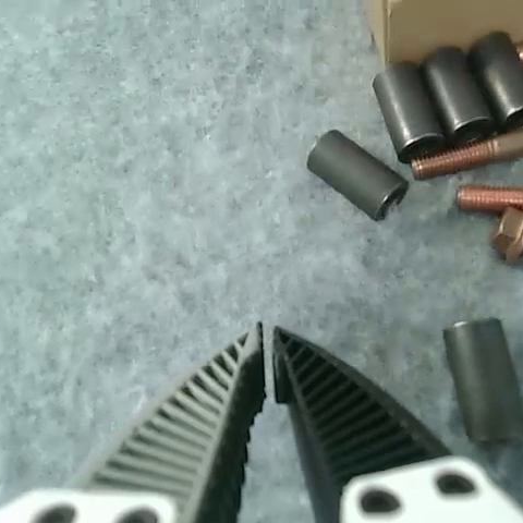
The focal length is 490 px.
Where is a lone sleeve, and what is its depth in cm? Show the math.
Location: (487, 380)
Edge pixels: (469, 322), (501, 442)
Apparent size = √((501 - 469)² + (442 - 322)²) = 124 px
Physical size ≈ 3.3 cm
Depth = focal length · physical size / apparent size = 490 · 3.3 / 124 = 13.0 cm
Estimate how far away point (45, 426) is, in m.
0.168
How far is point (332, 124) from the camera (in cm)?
18.2
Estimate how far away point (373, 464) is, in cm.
8.4
